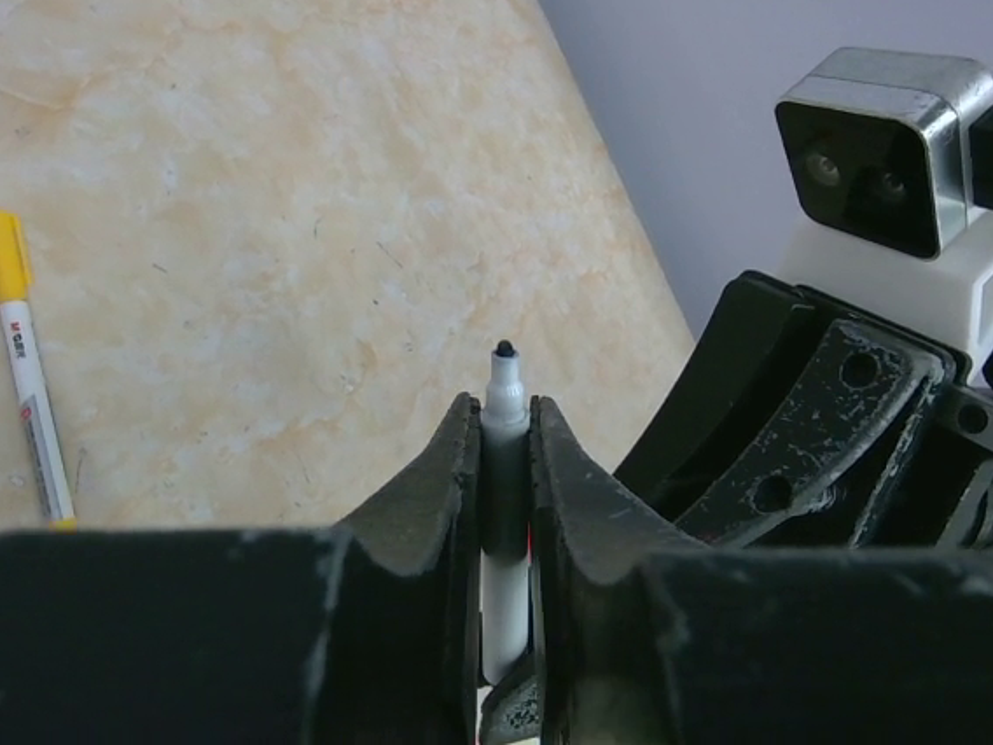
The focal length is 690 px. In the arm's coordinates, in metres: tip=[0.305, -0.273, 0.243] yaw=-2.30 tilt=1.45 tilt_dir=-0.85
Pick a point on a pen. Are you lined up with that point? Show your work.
Pen: at (0, 229)
Where the gripper would land if lowered vertically: (140, 562)
Gap right in the image ≈ -0.094 m
Gap up in the image ≈ 0.117 m
Image right, in the arm's axes = (cos(yaw), sin(yaw)) = (cos(-2.30), sin(-2.30)) = (-0.666, -0.746)
Image up, in the arm's axes = (-sin(yaw), cos(yaw)) = (0.746, -0.666)
Move = gap right * image right + gap up * image up = -0.094 * (-0.666, -0.746) + 0.117 * (0.746, -0.666) = (0.150, -0.008) m
Goal = tip + move = (0.305, -0.273) + (0.150, -0.008) = (0.455, -0.281) m
Distance to move = sqrt(0.150^2 + (-0.008)^2) = 0.150 m
Lined up (within 0.02 m)? 0.150 >= 0.02, so no
